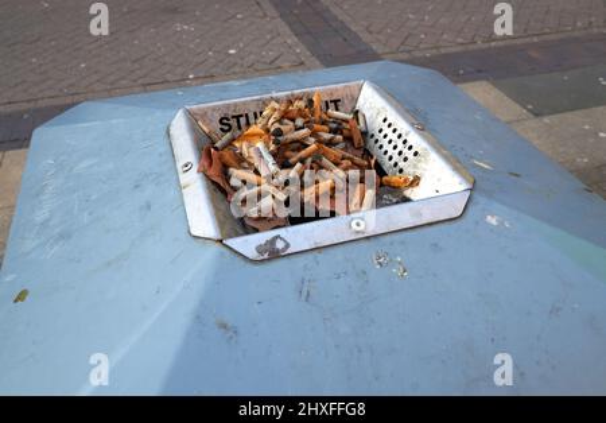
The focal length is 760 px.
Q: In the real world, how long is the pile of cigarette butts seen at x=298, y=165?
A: 7 inches.
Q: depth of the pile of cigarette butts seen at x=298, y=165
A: 24 inches.
